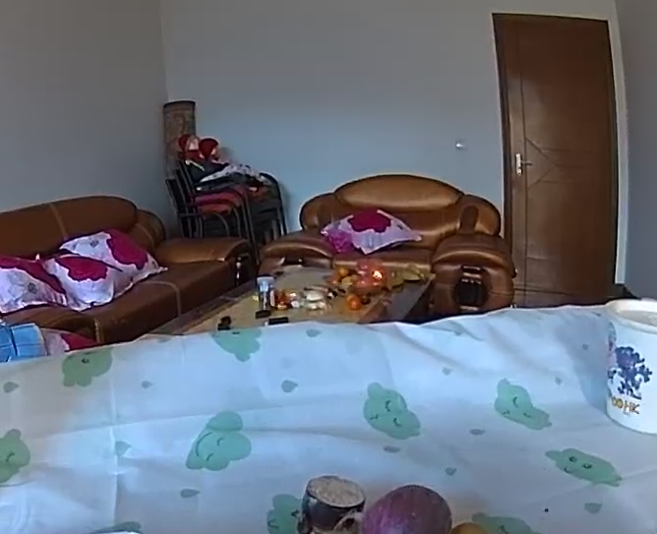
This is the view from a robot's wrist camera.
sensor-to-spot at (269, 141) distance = 4.62 m.
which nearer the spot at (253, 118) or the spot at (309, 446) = The spot at (309, 446).
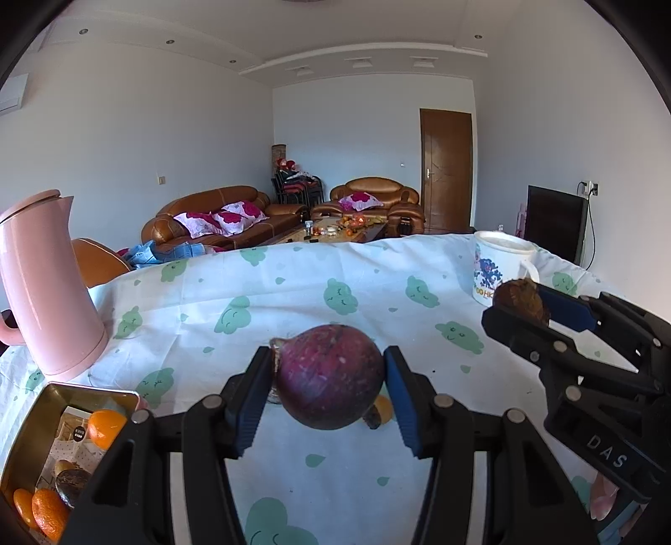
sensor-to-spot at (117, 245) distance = 1.82 m.
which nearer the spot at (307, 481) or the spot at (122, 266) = The spot at (307, 481).
